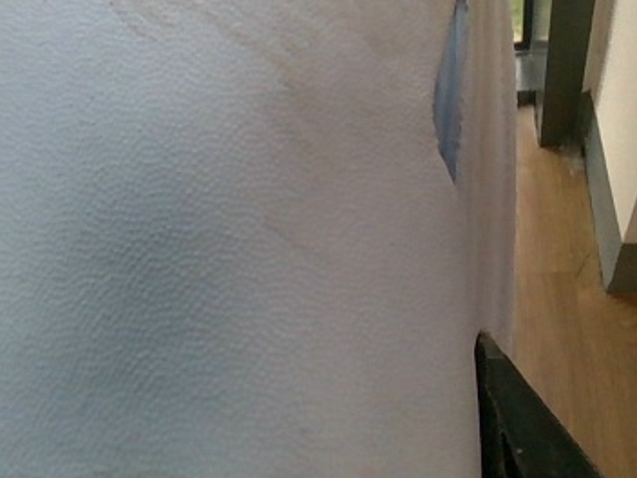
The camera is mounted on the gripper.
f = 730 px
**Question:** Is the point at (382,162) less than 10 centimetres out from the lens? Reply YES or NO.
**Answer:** YES

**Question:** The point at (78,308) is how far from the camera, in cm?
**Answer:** 6.3

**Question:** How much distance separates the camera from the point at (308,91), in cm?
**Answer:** 6.4

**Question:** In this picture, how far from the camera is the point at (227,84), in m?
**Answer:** 0.062

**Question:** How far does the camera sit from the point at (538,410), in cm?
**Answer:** 7.4

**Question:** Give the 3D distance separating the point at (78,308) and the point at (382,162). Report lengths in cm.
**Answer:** 3.0

